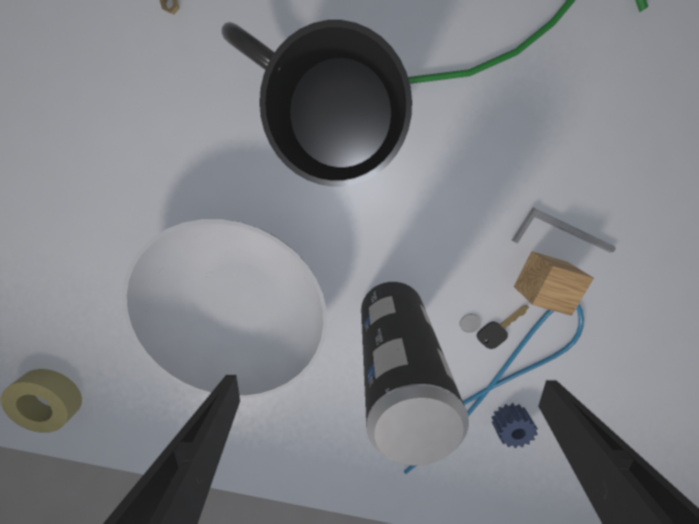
the surface at (174,272) depth: 0.28m
distance the mug @ (330,99) to the can @ (408,379): 0.19m
the can @ (408,379) z-depth: 0.18m
the coin @ (470,323) behind the nut @ (172,9) (depth): 0.08m
Euclidean the surface at (117,301)–the coin @ (470,323): 0.31m
line length the cube @ (552,283) to the hex key @ (561,226): 0.05m
the surface at (72,167) to the nut @ (172,9) dist: 0.14m
the hex key @ (561,226) camera depth: 0.27m
